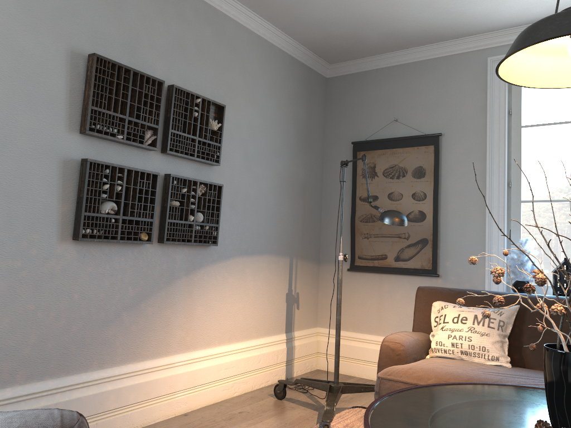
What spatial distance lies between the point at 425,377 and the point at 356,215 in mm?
1892

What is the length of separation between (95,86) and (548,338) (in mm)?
2850

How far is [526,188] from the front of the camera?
3.61 meters

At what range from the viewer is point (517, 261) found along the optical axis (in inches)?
133

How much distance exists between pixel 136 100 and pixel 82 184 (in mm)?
576

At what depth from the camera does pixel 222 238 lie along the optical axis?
11.2 ft

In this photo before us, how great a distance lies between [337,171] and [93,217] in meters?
2.45

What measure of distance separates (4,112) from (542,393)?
2609mm

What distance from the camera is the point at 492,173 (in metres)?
3.69

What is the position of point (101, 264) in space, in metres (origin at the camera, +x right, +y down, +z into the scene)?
(-0.97, 0.28, 2.62)

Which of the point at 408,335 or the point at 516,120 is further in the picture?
the point at 516,120

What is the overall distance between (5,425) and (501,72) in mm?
1860

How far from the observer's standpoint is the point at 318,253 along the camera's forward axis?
447 cm

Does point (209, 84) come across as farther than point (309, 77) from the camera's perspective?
No

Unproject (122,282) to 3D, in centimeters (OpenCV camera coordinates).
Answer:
(-90, 40, 273)

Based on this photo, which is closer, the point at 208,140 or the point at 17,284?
the point at 17,284

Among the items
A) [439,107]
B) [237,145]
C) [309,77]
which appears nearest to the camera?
[237,145]

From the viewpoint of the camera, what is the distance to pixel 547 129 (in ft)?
11.7

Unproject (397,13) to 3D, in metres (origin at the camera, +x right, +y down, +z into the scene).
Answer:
(0.80, -1.40, 3.51)

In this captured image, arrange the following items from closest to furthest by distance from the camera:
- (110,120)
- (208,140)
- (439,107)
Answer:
(110,120), (208,140), (439,107)

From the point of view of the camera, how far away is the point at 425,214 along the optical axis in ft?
12.9

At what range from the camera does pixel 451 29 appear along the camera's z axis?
3.72 m

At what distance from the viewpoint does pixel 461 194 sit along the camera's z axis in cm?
383
